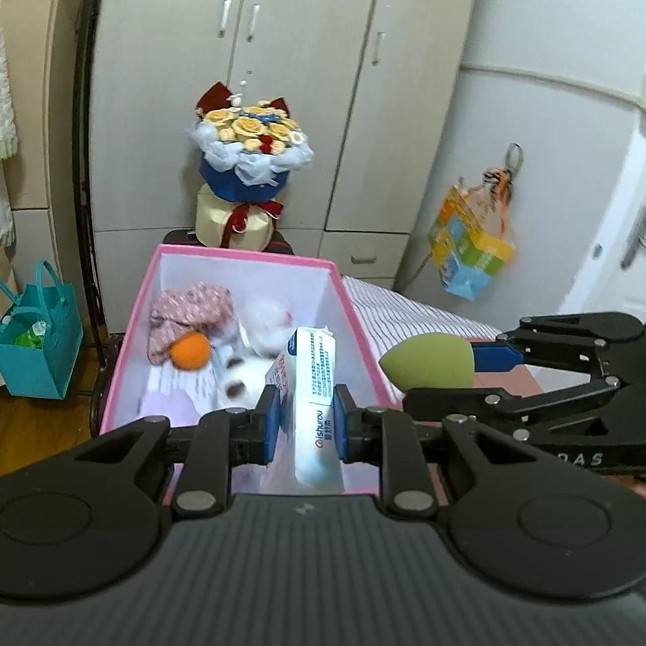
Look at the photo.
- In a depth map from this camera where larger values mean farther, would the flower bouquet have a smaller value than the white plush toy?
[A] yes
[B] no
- B
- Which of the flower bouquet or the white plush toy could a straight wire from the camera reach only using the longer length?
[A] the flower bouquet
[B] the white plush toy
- A
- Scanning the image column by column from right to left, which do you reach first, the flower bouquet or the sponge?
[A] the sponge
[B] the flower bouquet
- A
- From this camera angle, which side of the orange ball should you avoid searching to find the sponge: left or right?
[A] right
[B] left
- B
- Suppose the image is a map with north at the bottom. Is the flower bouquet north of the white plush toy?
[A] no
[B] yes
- A
